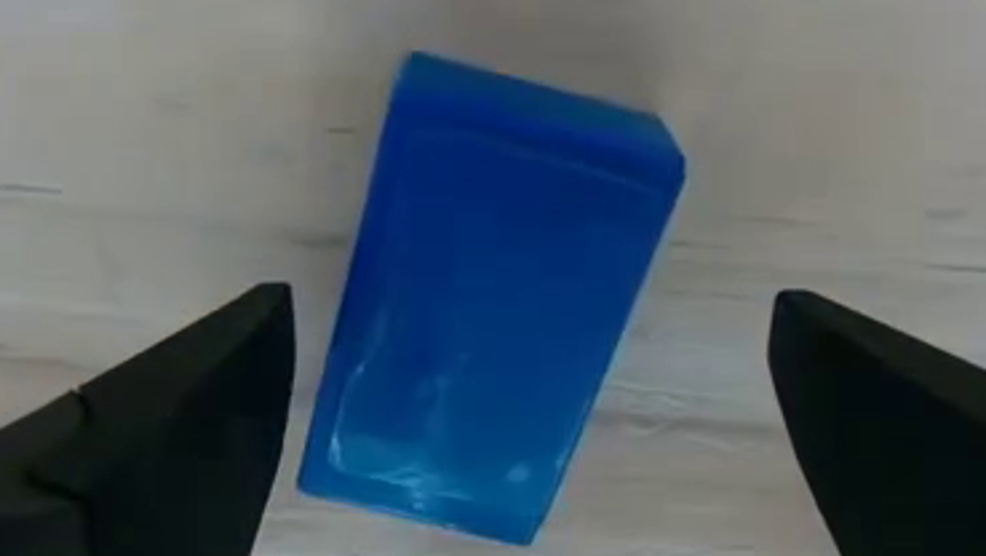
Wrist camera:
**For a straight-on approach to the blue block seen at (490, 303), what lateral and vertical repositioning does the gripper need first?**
0.6 cm left, 0.2 cm up

